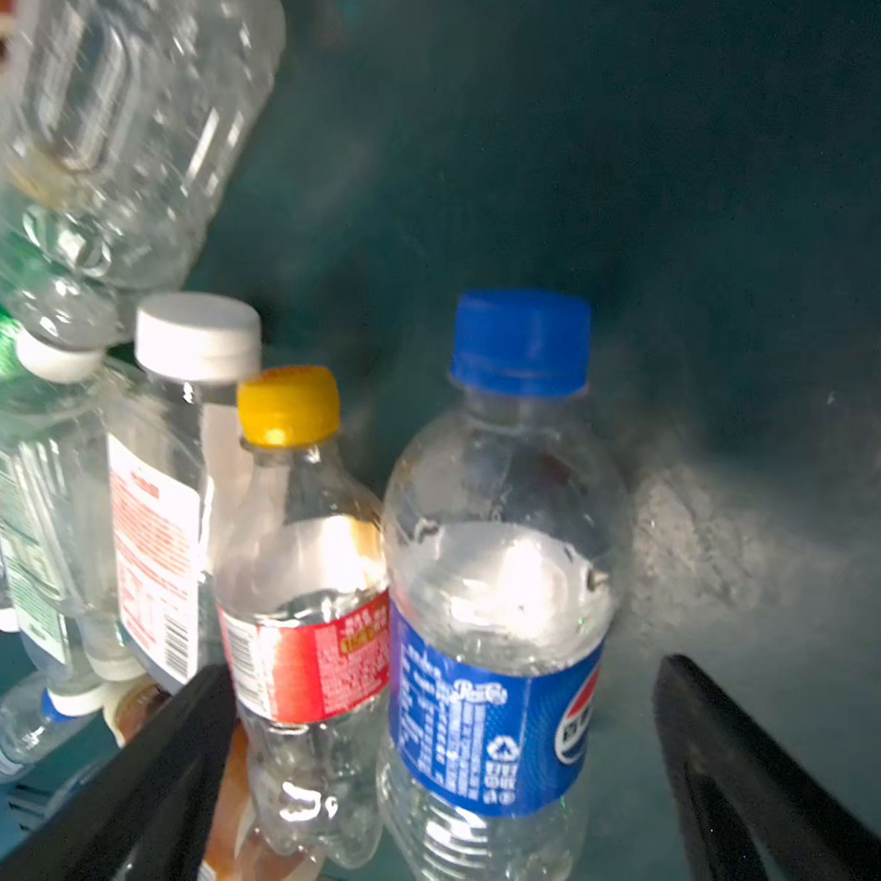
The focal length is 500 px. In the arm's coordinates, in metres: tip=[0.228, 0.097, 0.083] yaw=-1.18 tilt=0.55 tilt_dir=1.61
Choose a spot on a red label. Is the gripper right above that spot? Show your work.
Red label: at (310, 655)
Spot straight below the gripper: (460, 634)
Gap right in the picture ≈ -0.049 m
Gap up in the picture ≈ -0.030 m
Picture right, in the arm's axes = (cos(yaw), sin(yaw)) = (cos(-1.18), sin(-1.18)) = (0.381, -0.925)
Picture up, in the arm's axes = (-sin(yaw), cos(yaw)) = (0.925, 0.381)
Move = gap right × picture right + gap up × picture up = -0.049 × (0.381, -0.925) + (-0.030) × (0.925, 0.381) = (-0.046, 0.034) m
Goal = tip + move = (0.228, 0.097) + (-0.046, 0.034) = (0.182, 0.131) m
Distance to move = √((-0.046)² + 0.034²) = 0.057 m
Lined up (within 0.02 m)? 0.057 ≥ 0.02, so no
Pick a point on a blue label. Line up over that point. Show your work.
Blue label: at (492, 732)
Spot straight below the gripper: (460, 634)
Gap right in the picture ≈ 0.008 m
Gap up in the picture ≈ -0.024 m
Picture right, in the arm's axes = (cos(yaw), sin(yaw)) = (cos(-1.18), sin(-1.18)) = (0.381, -0.925)
Picture up, in the arm's axes = (-sin(yaw), cos(yaw)) = (0.925, 0.381)
Move = gap right × picture right + gap up × picture up = 0.008 × (0.381, -0.925) + (-0.024) × (0.925, 0.381) = (-0.019, -0.017) m
Goal = tip + move = (0.228, 0.097) + (-0.019, -0.017) = (0.209, 0.080) m
Distance to move = √((-0.019)² + (-0.017)²) = 0.025 m
Lined up before the move (within 0.02 m)? 0.025 ≥ 0.02, so no
